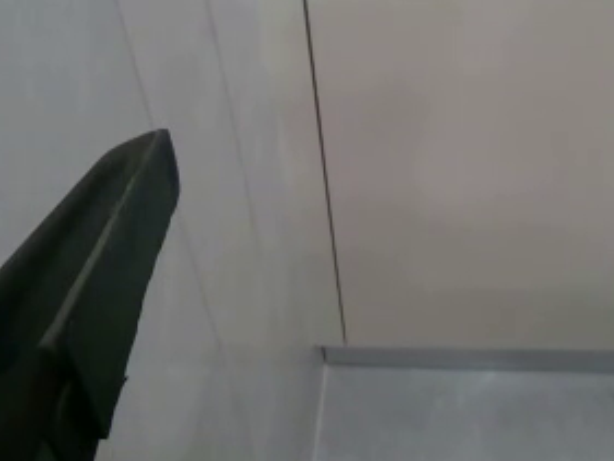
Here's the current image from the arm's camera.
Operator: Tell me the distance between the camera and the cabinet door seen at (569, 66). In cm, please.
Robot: 51.2cm, roughly.
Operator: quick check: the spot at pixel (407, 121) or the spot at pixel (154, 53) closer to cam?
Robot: The spot at pixel (154, 53) sits closer.
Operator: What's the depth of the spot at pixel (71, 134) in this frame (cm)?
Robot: About 25.3cm.
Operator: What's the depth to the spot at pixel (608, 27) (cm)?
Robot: About 48.6cm from the camera.
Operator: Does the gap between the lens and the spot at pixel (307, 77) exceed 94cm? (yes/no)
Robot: no
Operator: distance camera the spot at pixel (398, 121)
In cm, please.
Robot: Roughly 56.1cm from the viewpoint.
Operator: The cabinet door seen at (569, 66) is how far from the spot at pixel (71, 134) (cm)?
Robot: Around 39.0cm, point to point.
